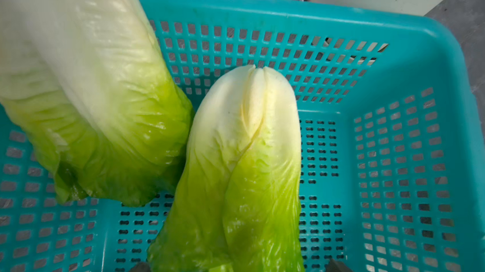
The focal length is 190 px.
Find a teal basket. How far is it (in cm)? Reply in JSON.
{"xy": [399, 214], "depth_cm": 18.9}
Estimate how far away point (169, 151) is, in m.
0.14
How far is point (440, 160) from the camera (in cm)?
16.1
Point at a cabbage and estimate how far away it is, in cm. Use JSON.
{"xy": [64, 55], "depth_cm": 9.2}
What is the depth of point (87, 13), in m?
0.09
